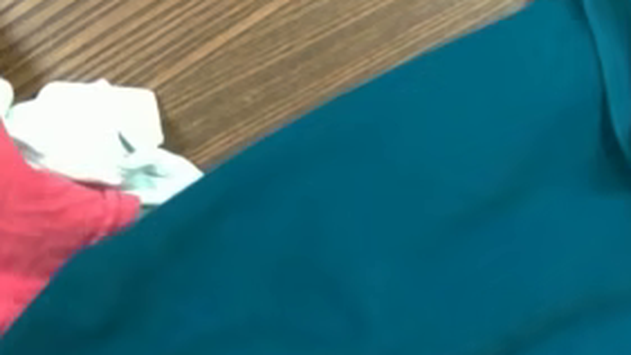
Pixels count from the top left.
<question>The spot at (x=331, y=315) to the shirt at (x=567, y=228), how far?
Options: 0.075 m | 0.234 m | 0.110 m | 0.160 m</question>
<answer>0.110 m</answer>
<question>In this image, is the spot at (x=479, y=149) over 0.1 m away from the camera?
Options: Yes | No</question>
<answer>Yes</answer>
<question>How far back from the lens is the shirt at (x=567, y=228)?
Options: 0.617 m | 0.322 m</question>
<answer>0.322 m</answer>
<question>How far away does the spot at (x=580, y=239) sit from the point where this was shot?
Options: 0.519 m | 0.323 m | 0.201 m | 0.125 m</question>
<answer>0.323 m</answer>
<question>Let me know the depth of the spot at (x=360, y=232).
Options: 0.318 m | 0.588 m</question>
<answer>0.318 m</answer>
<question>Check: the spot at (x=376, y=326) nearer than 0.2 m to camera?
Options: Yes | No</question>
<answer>No</answer>
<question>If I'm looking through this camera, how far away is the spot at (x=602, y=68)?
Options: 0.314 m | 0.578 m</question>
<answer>0.314 m</answer>
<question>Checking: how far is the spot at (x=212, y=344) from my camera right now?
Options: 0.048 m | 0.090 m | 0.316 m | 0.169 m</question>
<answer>0.316 m</answer>
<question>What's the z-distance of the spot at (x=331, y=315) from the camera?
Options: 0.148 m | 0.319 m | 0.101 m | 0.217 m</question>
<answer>0.319 m</answer>
